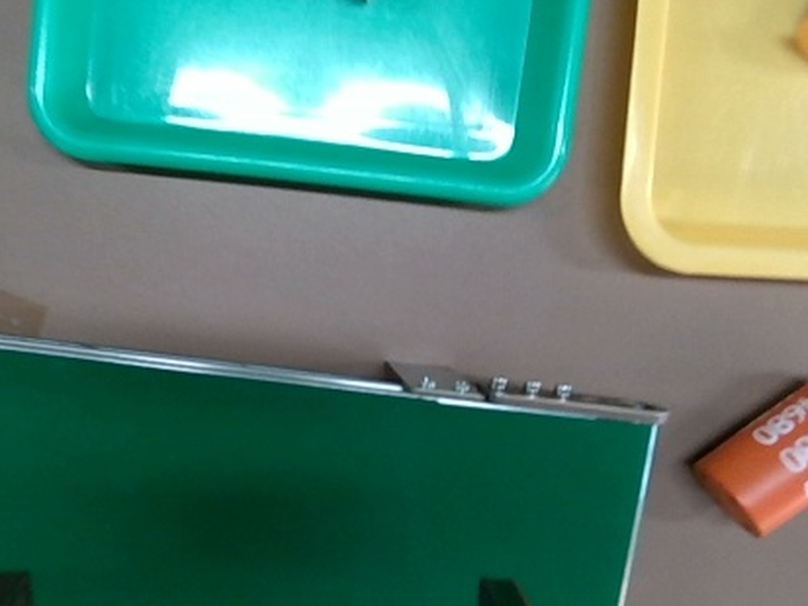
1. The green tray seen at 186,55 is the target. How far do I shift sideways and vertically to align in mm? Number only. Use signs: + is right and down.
(-48, -165)
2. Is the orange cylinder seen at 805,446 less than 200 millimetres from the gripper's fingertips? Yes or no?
no
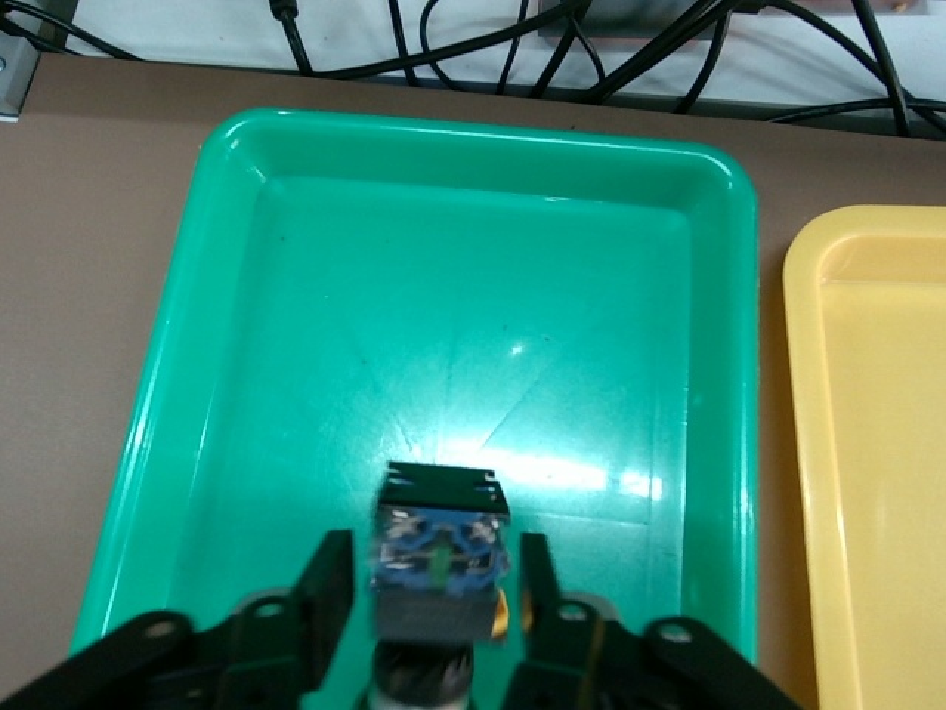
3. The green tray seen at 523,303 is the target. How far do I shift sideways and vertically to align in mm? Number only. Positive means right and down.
(+34, -72)
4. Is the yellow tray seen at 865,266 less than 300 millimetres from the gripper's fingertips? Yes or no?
yes
